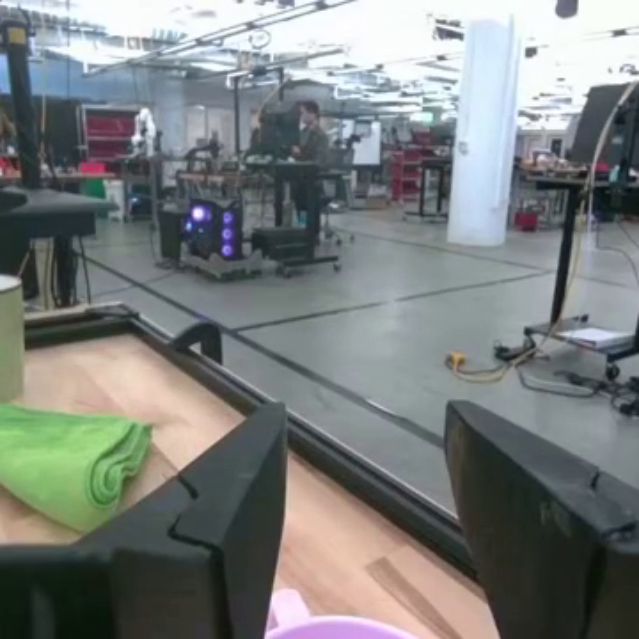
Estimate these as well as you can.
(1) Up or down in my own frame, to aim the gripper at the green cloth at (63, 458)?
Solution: Down.
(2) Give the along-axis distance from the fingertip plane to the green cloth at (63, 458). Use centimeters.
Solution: 26.2cm forward.
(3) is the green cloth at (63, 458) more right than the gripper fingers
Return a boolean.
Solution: false
